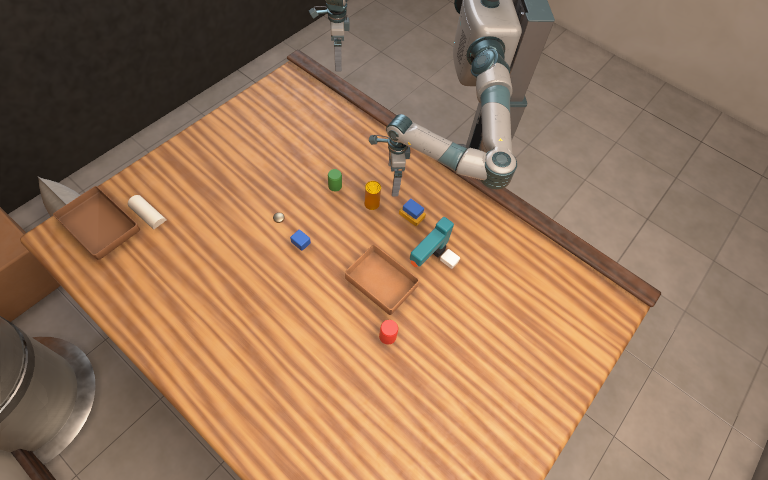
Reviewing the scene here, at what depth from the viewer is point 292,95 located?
7.445ft

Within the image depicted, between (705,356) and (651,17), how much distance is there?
2.284 m

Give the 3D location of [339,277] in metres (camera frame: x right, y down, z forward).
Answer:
(-0.161, 0.136, 1.817)

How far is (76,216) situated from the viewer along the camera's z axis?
1874mm

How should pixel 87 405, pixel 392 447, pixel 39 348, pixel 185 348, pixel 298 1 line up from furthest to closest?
pixel 298 1
pixel 87 405
pixel 39 348
pixel 185 348
pixel 392 447

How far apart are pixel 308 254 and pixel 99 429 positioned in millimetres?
1295

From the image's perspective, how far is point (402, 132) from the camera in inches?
62.20

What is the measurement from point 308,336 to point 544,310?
0.842 meters

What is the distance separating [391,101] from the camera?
3353 mm

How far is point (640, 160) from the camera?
3.223 meters

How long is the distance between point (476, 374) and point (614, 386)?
1168 mm

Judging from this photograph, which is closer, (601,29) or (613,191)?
(613,191)

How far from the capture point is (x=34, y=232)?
6.010ft

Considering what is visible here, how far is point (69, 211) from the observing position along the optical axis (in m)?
1.880

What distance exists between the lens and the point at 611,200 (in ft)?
9.979

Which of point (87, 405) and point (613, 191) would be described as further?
point (613, 191)

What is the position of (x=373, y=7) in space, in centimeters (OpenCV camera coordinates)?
(-8.1, -178.9, 385.7)

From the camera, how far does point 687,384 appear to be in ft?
8.140

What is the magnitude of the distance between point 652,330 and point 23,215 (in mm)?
3422

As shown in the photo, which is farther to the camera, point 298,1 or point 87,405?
point 298,1

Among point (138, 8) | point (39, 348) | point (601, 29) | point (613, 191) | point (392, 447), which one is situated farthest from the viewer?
point (601, 29)

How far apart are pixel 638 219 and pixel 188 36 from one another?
287.1 cm

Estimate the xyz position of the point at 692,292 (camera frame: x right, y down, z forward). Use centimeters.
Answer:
(169.2, 28.8, 275.0)
